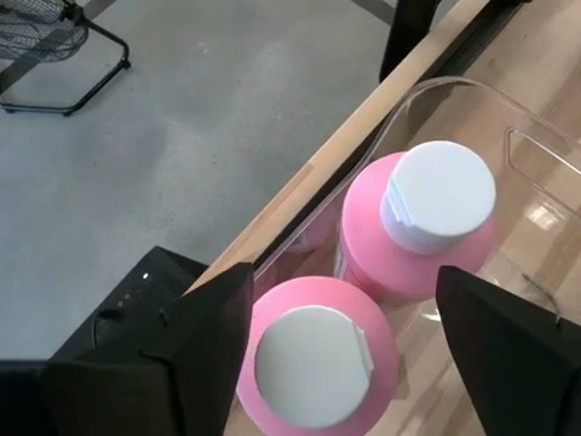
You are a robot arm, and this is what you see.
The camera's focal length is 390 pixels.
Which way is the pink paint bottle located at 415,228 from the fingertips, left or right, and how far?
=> 0.6 inches right
